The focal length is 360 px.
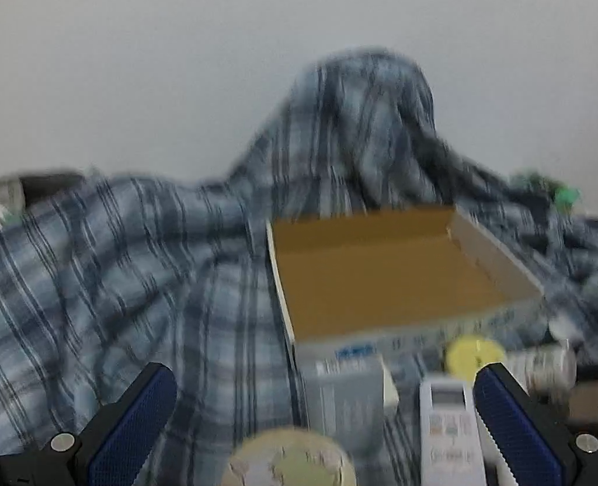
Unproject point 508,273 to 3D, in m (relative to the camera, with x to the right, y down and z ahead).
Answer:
(0.220, 0.030, 0.331)

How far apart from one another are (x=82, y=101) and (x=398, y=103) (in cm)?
43.5

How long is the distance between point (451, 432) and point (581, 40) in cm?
79.7

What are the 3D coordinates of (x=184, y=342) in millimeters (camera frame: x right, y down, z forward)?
(-90, 75, 262)

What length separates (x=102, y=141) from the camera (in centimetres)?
46.1

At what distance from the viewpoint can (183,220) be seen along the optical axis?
1.279 feet

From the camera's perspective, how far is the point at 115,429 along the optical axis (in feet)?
0.225

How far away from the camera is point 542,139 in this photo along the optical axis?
595mm

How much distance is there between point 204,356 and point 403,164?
0.971ft

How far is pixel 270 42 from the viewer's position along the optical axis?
44.8 cm

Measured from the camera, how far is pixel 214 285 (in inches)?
13.30

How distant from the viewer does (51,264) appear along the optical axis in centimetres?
29.2

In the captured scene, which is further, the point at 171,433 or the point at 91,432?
the point at 171,433

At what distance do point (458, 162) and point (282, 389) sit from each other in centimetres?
33.0

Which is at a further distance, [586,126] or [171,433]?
[586,126]

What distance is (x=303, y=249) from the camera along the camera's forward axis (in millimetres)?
419

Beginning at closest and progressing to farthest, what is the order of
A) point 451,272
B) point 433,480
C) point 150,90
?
1. point 433,480
2. point 451,272
3. point 150,90

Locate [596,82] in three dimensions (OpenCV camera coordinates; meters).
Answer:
(0.655, -0.378, 0.539)

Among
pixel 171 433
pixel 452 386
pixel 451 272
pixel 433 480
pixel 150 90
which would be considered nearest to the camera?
pixel 433 480

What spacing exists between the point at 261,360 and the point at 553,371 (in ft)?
0.746

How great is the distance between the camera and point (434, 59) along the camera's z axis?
0.493 m

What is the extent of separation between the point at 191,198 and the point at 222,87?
0.580 feet

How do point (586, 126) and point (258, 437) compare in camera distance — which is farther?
point (586, 126)
